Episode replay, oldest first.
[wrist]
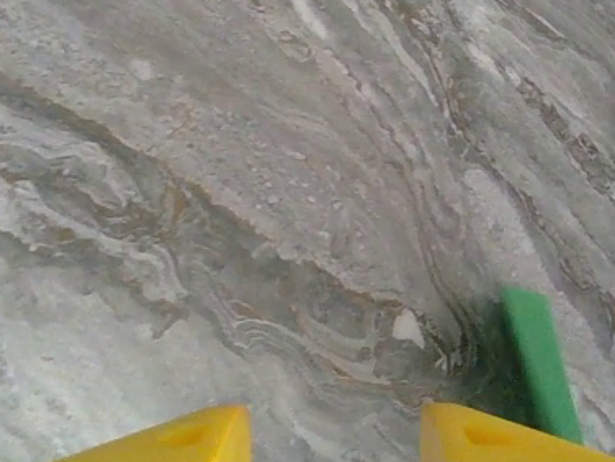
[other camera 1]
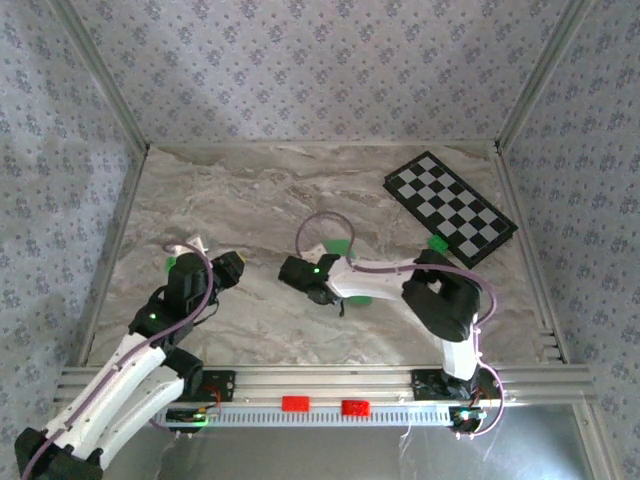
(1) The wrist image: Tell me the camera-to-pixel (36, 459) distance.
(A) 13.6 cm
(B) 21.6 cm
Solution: B
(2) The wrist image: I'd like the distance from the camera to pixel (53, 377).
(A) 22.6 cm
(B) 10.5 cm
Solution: A
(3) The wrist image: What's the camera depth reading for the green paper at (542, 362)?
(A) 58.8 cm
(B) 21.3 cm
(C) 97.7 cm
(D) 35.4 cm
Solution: D
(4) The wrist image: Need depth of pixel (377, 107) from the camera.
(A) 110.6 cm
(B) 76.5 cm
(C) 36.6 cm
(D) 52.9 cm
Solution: C
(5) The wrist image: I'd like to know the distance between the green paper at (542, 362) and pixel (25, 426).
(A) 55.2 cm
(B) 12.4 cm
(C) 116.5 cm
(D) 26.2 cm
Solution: D
